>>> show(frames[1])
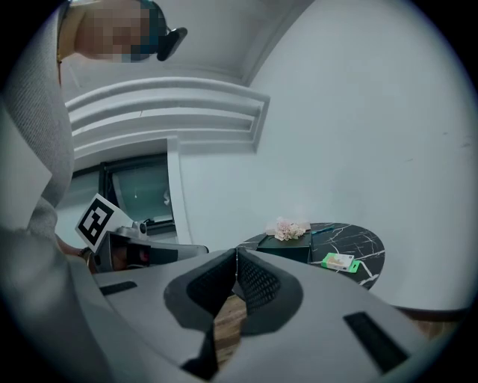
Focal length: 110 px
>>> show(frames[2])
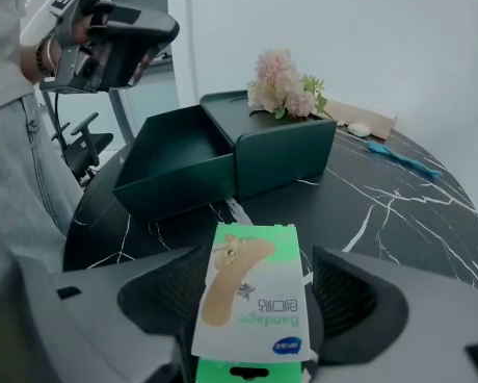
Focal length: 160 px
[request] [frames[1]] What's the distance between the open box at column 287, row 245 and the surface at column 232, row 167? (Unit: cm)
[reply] Going straight from the open box at column 287, row 245 to the surface at column 232, row 167 covers 100.1cm.
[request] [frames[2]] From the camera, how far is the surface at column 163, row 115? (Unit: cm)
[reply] The picture puts the surface at column 163, row 115 at a depth of 29.3cm.
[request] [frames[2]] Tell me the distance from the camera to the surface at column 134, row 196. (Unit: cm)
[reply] In camera coordinates, the surface at column 134, row 196 has a depth of 14.0cm.
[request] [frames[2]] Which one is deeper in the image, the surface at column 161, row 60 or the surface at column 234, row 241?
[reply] In terms of distance to the camera, between the surface at column 234, row 241 and the surface at column 161, row 60 the larger belongs to the surface at column 161, row 60.
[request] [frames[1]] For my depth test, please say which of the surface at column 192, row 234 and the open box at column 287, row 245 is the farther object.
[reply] When the surface at column 192, row 234 and the open box at column 287, row 245 are compared by camera distance, the farther is the surface at column 192, row 234.
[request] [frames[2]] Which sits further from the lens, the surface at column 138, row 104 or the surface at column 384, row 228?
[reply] For the surface at column 384, row 228 versus the surface at column 138, row 104, the deeper object is the surface at column 138, row 104.
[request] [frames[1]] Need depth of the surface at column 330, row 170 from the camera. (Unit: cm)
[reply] By my estimate, the surface at column 330, row 170 is 65.3cm from the camera.
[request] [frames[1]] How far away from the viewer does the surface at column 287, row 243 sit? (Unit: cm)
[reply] Looking through the camera, the surface at column 287, row 243 is about 45.5cm away.
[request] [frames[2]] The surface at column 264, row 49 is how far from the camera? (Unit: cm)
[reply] Measured from the camera, the surface at column 264, row 49 is 61.6cm away.
